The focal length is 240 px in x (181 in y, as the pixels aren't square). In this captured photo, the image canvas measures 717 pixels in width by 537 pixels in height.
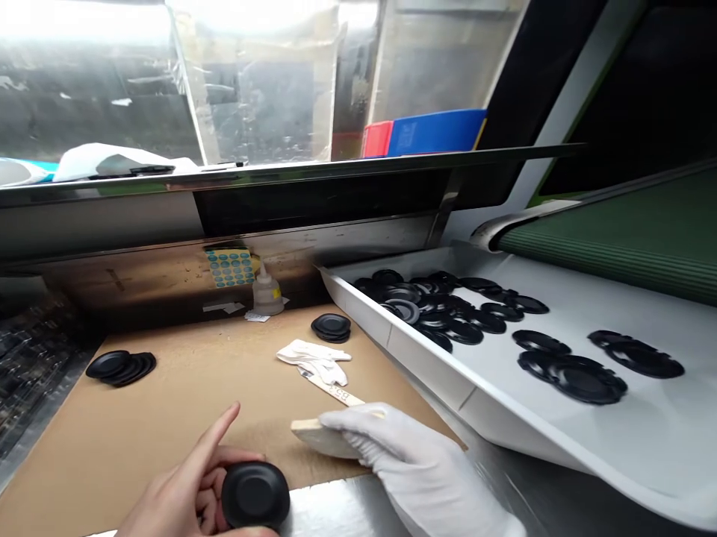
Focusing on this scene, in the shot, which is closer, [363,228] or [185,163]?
[185,163]

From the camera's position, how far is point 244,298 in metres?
0.527

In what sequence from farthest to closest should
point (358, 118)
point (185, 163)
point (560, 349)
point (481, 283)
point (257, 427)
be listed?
point (481, 283), point (560, 349), point (358, 118), point (257, 427), point (185, 163)

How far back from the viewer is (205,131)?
0.292 m

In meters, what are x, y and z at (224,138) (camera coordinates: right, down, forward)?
(-0.193, -0.266, 0.311)

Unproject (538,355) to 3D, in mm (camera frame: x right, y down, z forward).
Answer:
(245, 171, 476)

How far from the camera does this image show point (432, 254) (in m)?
0.726

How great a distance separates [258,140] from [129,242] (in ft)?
1.084

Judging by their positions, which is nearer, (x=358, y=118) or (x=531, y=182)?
(x=358, y=118)

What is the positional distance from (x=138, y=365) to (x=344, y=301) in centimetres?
40.1

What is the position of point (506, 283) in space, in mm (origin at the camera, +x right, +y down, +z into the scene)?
(303, 43, 688)

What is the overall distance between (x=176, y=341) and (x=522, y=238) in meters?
0.687

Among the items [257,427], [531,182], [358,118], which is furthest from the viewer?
[531,182]

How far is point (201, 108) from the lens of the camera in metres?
0.275

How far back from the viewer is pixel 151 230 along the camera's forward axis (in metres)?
0.335

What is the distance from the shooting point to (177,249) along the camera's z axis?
36.6cm

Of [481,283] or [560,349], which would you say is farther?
[481,283]

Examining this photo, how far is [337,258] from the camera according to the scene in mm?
602

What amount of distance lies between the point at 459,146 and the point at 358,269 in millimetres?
351

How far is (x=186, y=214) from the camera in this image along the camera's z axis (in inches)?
14.44

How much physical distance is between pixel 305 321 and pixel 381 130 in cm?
44.4

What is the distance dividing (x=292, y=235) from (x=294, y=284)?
167 mm

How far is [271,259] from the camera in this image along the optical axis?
49.0cm
